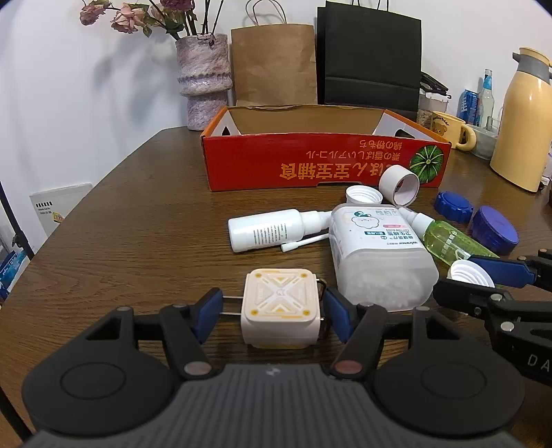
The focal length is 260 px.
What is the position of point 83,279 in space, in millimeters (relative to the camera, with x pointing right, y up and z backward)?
(-180, -47, -192)

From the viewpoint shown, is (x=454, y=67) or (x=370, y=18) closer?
(x=370, y=18)

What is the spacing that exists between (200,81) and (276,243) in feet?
1.580

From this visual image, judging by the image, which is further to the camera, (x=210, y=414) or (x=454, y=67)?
(x=454, y=67)

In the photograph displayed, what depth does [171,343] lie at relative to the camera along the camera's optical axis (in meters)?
0.070

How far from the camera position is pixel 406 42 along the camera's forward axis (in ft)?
1.456

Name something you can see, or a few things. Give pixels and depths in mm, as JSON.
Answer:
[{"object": "cream square block", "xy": [280, 308], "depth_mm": 132}, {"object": "red box", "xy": [324, 162], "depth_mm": 296}]

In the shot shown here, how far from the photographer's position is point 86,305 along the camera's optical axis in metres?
0.168

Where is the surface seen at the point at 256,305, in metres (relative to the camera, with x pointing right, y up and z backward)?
(-0.010, -0.041, -0.134)

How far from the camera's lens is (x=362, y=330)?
79 mm

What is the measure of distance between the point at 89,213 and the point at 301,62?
0.560 m

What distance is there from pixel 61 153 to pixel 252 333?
1010 millimetres

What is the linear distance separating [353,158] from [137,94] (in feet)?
2.200

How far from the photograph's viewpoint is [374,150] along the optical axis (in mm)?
288

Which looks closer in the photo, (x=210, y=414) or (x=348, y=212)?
(x=210, y=414)

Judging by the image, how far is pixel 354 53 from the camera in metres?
0.480

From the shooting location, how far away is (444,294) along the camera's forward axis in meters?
0.132

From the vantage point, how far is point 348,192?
274 millimetres
